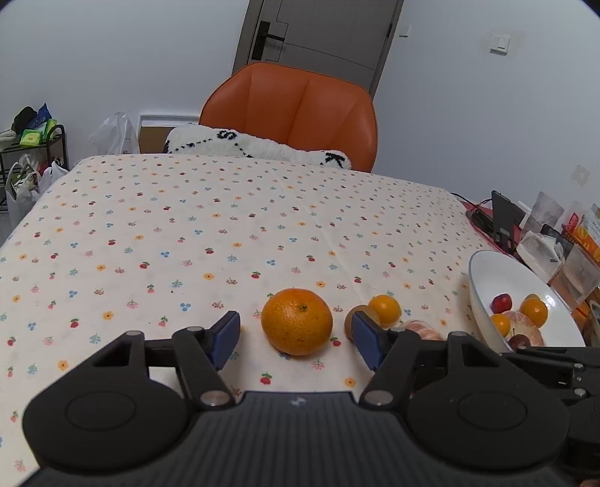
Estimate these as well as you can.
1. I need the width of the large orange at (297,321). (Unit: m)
roughly 0.042 metres
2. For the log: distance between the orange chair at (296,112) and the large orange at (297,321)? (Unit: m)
roughly 0.707 metres
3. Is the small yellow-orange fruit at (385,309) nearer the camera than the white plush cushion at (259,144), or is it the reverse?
the small yellow-orange fruit
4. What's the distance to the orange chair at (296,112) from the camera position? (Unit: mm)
roughly 715 millimetres
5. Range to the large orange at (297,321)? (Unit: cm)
roughly 15.2 centimetres
